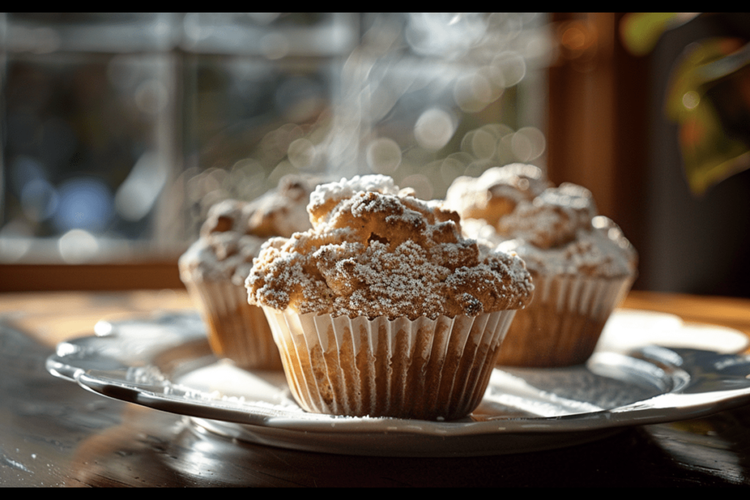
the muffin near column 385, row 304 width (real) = 2.9 inches
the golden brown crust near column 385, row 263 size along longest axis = 3.1 inches
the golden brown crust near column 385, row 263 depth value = 11.3 inches
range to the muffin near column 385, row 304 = 11.2 inches
